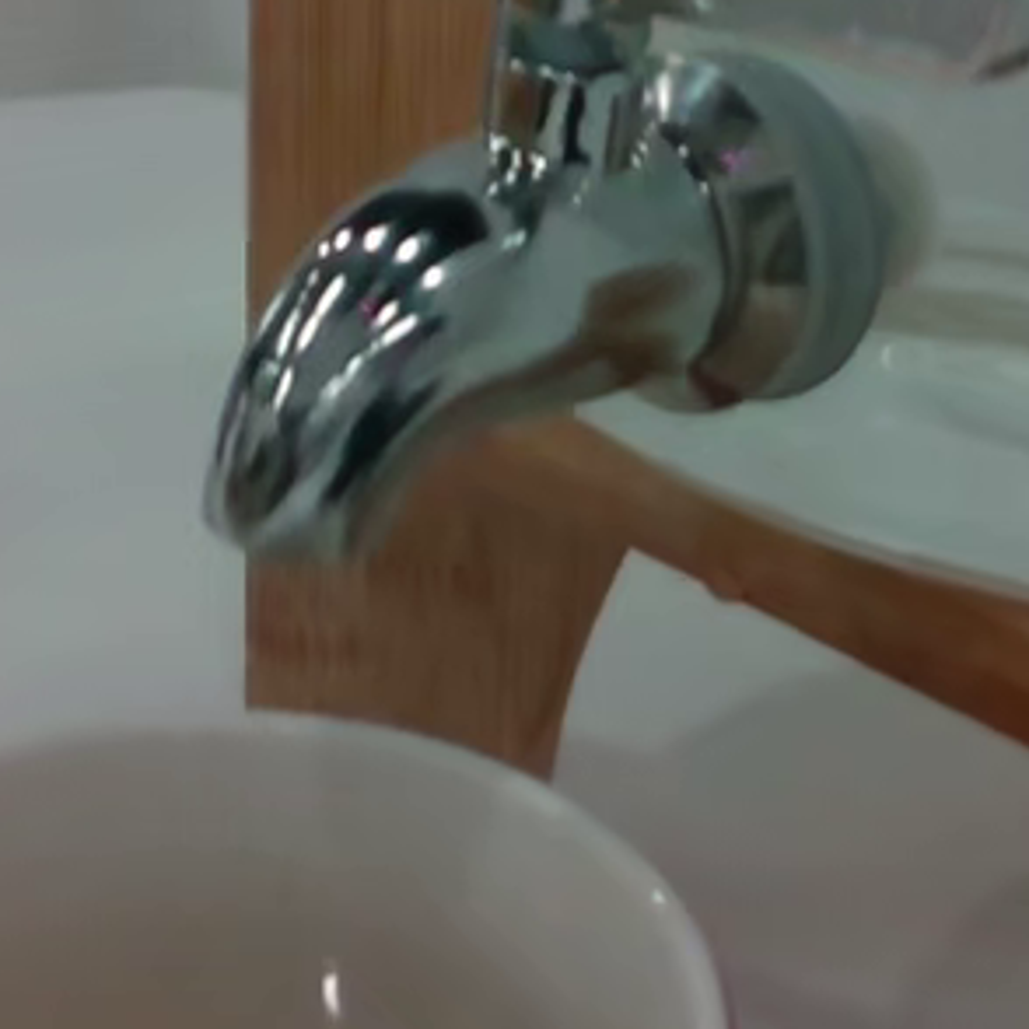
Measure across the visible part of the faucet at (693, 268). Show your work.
True span ~ 4.0 cm
Edge pixels: (471, 138), (845, 357)
Apparent span = sqrt((845 - 471)**2 + (357 - 138)**2) = 433 px
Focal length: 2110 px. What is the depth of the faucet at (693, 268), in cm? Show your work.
Depth = focal length * true span / apparent span = 2110 * 4.0 / 433 = 19.5 cm
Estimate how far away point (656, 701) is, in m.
0.38
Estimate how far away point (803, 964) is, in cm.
31.3
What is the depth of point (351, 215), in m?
0.18
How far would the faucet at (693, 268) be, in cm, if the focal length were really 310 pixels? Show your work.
Depth = focal length * true span / apparent span = 310 * 4.0 / 433 = 2.9 cm
